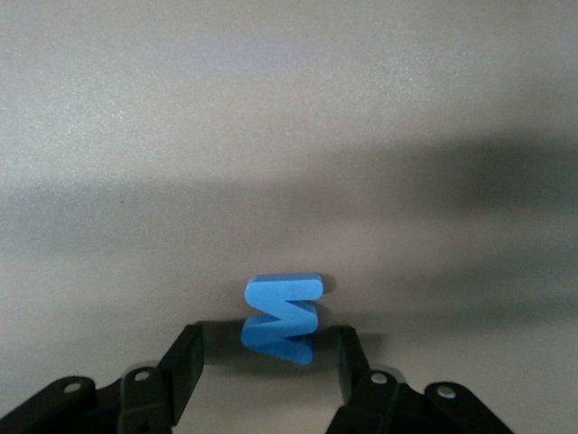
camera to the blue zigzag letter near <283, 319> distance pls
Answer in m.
0.144 m
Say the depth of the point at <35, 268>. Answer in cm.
15.0 cm
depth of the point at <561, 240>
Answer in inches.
5.6 in
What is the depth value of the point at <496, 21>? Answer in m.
0.127 m
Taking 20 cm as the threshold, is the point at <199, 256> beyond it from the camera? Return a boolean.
false
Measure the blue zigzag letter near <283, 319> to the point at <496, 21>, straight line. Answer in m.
0.139 m
